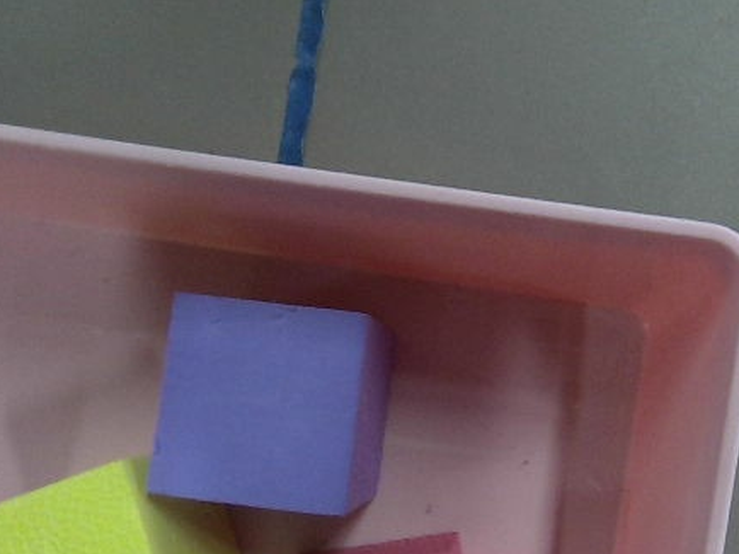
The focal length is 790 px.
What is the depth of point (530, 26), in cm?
30.4
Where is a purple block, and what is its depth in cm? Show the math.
Pixel: (273, 389)
Edge pixels: (260, 507), (284, 306)
Size in pixels = √((284 − 260)² + (507 − 306)²) = 202 px
True size ≈ 6.1 cm
Distance from the camera = focal length × true size ÷ size in pixels = 790 × 6.1 ÷ 202 = 23.9 cm
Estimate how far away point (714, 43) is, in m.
0.300
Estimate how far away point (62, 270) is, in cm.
30.4
